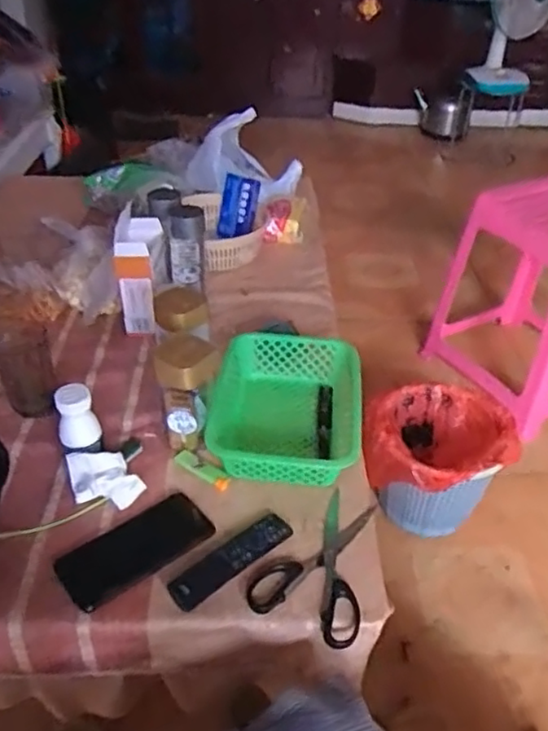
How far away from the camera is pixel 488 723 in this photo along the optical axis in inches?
41.02

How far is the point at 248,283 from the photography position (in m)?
1.142

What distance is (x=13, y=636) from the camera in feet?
1.964

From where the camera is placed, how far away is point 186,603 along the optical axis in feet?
2.040

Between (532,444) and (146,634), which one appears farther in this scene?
(532,444)

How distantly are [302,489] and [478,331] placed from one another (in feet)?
3.881

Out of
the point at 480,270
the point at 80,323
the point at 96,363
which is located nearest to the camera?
the point at 96,363

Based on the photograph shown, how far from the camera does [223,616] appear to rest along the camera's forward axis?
62.4cm

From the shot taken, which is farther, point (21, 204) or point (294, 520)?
point (21, 204)

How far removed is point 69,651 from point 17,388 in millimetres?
339

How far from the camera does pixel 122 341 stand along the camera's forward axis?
98.2cm

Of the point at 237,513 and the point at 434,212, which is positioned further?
the point at 434,212

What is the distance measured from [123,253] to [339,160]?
178.5cm

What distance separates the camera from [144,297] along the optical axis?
95.2 centimetres

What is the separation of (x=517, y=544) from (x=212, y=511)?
75.4 cm

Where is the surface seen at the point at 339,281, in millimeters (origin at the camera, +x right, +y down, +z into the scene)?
(181, -234, 1777)

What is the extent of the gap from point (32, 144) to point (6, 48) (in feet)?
0.846

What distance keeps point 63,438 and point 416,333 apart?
1205 millimetres

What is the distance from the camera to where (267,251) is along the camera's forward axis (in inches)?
48.06

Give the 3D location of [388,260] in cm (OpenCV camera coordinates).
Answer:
(32.2, -29.5, 179.6)

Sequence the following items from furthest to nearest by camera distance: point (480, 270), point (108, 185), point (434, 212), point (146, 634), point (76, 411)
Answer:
point (434, 212) > point (480, 270) > point (108, 185) > point (76, 411) > point (146, 634)

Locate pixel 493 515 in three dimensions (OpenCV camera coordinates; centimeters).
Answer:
(44.2, 30.3, 128.5)

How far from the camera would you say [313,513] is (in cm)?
74.2
